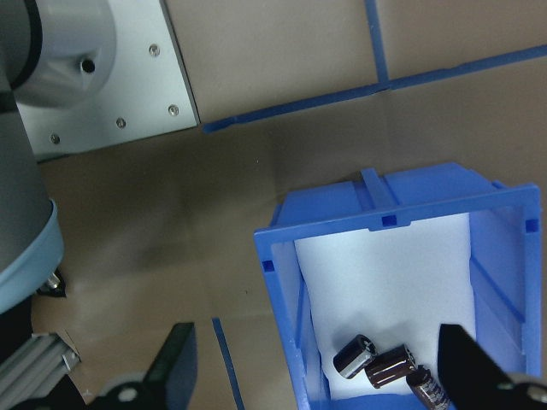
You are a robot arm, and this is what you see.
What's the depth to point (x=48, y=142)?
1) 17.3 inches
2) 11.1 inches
1
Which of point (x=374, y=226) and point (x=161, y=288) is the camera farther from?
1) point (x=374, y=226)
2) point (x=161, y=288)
2
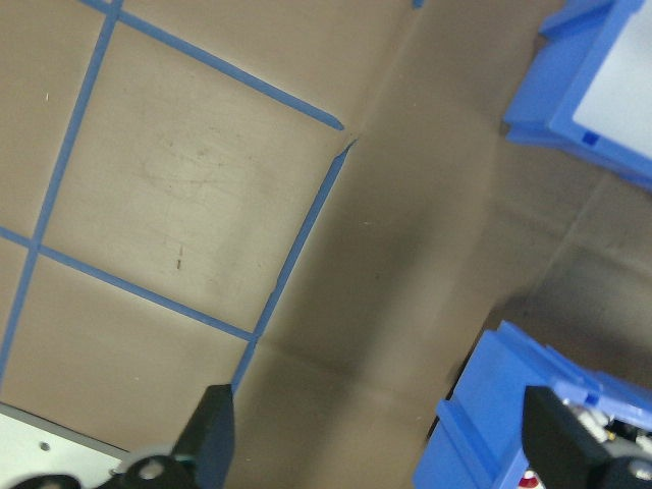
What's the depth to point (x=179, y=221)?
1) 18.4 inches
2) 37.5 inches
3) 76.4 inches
1
